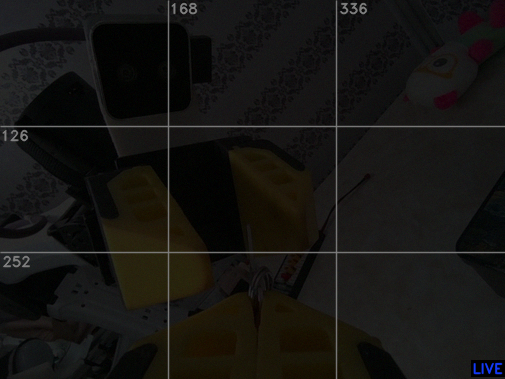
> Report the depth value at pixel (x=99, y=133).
20.7 centimeters.
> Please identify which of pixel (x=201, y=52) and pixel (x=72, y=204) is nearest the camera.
Pixel (x=201, y=52).
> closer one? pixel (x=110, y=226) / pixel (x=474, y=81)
Pixel (x=110, y=226).
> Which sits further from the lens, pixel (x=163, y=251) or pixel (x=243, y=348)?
Pixel (x=163, y=251).
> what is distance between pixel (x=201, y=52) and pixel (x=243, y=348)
14.1 centimeters.
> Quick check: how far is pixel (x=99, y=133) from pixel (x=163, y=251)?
14.7 centimeters.
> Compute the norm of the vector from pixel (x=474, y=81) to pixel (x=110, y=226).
67.6 centimeters.
